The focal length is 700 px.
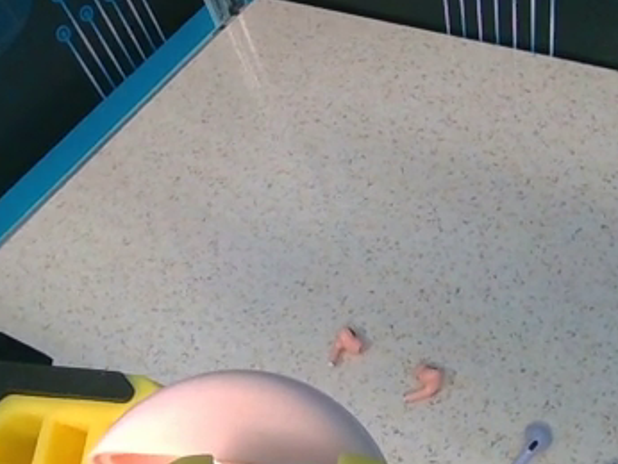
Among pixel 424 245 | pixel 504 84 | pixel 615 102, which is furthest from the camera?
pixel 504 84

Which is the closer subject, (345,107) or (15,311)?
(15,311)

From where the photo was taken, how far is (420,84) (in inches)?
27.32

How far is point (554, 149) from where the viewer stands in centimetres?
60.2

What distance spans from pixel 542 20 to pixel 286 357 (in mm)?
389

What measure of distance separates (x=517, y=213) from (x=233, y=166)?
0.898 ft

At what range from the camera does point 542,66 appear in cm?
66.7

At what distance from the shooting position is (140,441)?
0.337 feet

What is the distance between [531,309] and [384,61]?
1.073ft

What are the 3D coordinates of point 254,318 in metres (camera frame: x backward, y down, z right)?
(-0.570, 0.071, -0.045)

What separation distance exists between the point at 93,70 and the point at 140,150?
145mm

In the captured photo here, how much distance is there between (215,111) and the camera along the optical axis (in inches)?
29.56

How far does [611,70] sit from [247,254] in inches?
14.43

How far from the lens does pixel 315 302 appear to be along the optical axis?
56.5 centimetres

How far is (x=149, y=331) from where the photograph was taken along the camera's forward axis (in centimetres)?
58.9

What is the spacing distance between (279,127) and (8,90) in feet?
0.983

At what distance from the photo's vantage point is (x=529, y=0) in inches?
25.52

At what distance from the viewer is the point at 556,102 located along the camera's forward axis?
635 millimetres

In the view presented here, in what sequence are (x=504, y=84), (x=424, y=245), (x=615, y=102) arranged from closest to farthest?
(x=424, y=245)
(x=615, y=102)
(x=504, y=84)

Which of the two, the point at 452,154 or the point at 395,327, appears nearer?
the point at 395,327

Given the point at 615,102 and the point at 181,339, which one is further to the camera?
the point at 615,102

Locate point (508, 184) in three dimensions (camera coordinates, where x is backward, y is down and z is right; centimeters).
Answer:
(-59.1, -3.9, 16.4)

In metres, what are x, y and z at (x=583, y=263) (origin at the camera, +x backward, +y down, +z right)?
(-0.528, 0.023, 0.202)
